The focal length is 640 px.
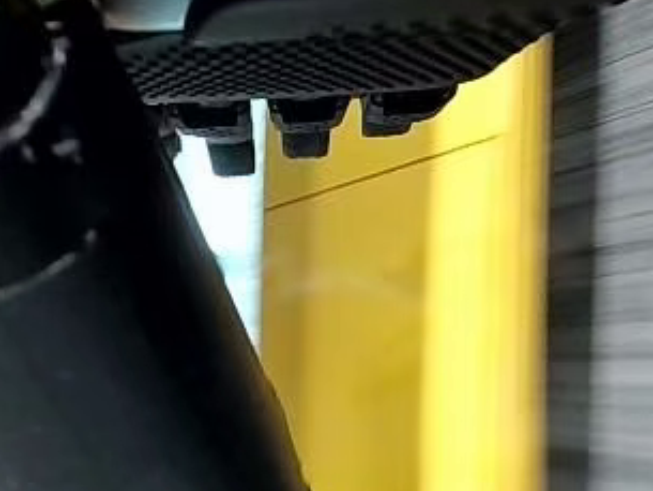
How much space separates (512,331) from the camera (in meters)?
0.662

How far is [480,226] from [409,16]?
0.649m

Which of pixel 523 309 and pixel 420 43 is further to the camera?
pixel 523 309

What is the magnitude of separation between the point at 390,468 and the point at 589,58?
552 millimetres

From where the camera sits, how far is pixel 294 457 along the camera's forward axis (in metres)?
0.085

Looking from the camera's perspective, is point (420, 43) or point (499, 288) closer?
point (420, 43)

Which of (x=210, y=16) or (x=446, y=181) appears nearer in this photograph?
(x=210, y=16)

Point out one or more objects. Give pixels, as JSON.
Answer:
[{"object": "yellow wooden shelf", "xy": [407, 442]}]

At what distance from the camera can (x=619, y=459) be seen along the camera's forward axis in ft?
2.478

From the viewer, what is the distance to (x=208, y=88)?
91 millimetres

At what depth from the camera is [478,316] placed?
68.4 centimetres

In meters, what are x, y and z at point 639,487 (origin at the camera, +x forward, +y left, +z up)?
(0.734, -0.340, -0.267)

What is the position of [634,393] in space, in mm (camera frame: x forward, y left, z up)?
(757, -339, -167)

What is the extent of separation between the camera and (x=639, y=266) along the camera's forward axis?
2.564ft

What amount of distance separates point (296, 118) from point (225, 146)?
1.8 cm

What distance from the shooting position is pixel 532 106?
0.710m

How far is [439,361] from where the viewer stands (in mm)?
707
